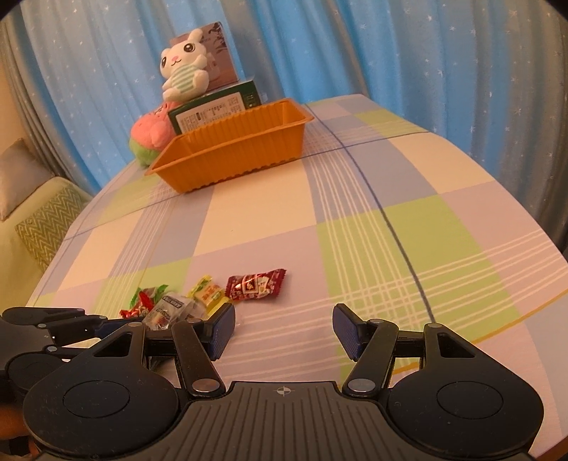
* **the orange tray at (234, 145) distance from viewpoint:** 36.5 centimeters.
* **Euclidean the white plush rabbit at (183, 67)–the spot at (224, 155):** 31.3 centimeters.
* **the green box at (213, 110) range from camera:** 50.9 centimeters.
* **depth margin the pink-and-green plush at (151, 137) over the dark red candy at (256, 285):** 34.2 centimeters.
